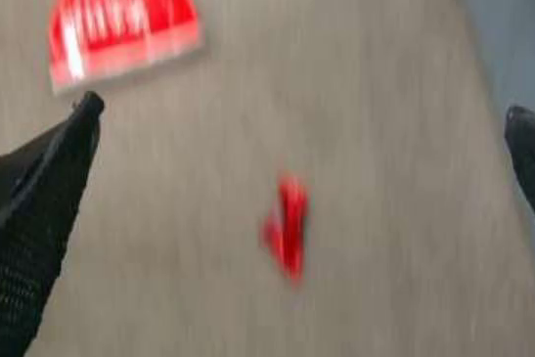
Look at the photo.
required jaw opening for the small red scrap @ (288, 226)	4 cm
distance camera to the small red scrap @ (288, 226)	40 cm
